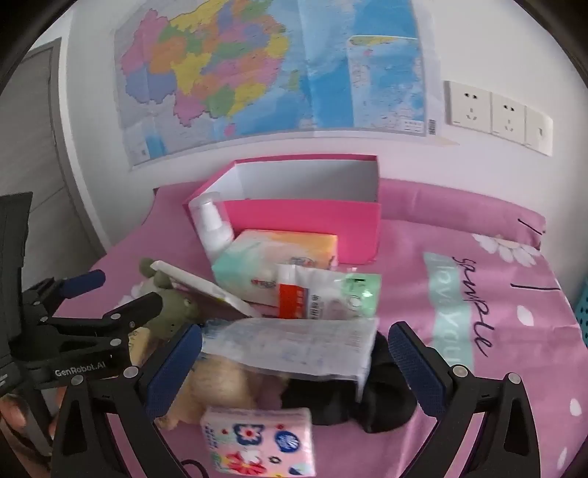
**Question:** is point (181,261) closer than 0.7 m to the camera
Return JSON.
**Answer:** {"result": true}

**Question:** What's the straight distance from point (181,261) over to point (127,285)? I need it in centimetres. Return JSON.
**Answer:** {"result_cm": 11.5}

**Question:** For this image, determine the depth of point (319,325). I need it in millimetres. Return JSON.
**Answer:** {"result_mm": 167}

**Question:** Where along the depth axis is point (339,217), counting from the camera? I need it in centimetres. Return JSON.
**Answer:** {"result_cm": 25.4}

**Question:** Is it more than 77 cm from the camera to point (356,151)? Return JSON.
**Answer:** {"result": false}

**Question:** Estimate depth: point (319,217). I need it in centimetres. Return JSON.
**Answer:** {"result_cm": 26.0}

